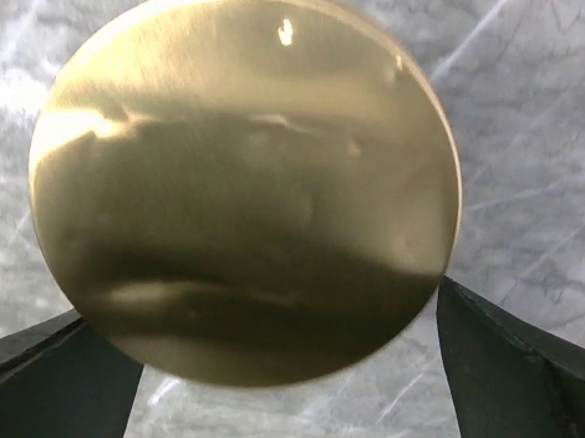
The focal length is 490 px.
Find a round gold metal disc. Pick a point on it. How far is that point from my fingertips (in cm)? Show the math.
Where the fingertips would meet: at (292, 292), depth ≈ 14.9 cm
Round gold metal disc: at (247, 184), depth ≈ 8.9 cm
Ahead = object depth - fingertip depth = 8.9 - 14.9 = -6.0 cm
Right of the fingertips ≈ -0.6 cm
Down from the fingertips ≈ -2.7 cm
Total distance = √(ahead² + right² + down²) = √((-6.0)² + (-0.6)² + (-2.7)²) = 6.6 cm
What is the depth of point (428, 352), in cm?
19.0
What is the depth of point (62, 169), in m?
0.088
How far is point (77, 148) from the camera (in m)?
0.086
